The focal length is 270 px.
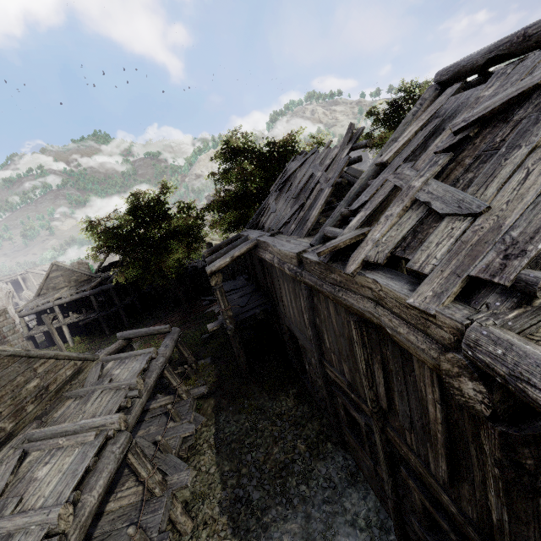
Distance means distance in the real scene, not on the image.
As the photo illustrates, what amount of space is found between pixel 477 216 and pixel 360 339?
2.54 metres

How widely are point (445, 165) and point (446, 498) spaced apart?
4958 millimetres

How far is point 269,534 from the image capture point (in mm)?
7469

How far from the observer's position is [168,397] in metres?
12.1

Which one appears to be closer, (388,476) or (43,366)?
(388,476)

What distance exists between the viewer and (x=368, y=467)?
6281 mm

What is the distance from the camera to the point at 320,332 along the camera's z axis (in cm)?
693

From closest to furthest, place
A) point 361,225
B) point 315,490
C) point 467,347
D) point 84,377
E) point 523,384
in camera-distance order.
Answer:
point 523,384
point 467,347
point 361,225
point 315,490
point 84,377

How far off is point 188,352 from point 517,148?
556 inches

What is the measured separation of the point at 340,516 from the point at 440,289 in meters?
7.79

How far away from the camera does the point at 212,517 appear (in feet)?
27.0

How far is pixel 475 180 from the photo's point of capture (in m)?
3.58

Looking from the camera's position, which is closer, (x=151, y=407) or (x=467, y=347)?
(x=467, y=347)

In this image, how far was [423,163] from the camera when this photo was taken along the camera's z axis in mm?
4852

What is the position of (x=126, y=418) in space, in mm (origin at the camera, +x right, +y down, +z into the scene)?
(-3992, 4086, 7492)

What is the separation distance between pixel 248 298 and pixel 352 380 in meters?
8.09

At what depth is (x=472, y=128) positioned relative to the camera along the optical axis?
4336mm

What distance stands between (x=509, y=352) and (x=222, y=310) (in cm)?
1003

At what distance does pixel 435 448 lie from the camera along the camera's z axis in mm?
3594

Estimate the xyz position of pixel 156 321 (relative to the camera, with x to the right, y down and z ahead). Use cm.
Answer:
(-1101, 495, 2620)

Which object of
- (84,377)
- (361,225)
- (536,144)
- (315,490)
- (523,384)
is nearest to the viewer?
(523,384)

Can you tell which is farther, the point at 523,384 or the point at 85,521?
the point at 85,521

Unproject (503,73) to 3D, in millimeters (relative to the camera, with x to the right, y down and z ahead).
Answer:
(4184, -3531, 4859)
